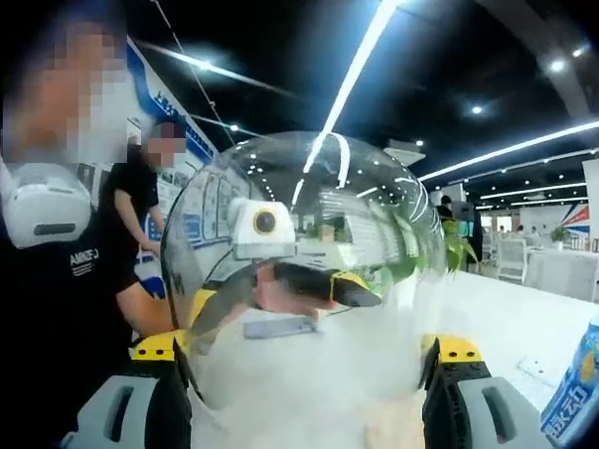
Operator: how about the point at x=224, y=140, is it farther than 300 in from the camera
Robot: no
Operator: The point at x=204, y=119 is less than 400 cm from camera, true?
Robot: yes
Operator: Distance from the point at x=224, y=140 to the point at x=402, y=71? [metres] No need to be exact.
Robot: 3.33 m or so.
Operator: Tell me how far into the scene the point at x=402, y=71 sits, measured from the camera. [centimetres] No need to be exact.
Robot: The point at x=402, y=71 sits about 183 cm away.
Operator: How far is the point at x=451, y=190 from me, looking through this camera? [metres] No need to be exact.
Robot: 3.85 m from the camera.
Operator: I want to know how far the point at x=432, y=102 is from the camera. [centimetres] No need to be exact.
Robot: It's about 220 cm away.
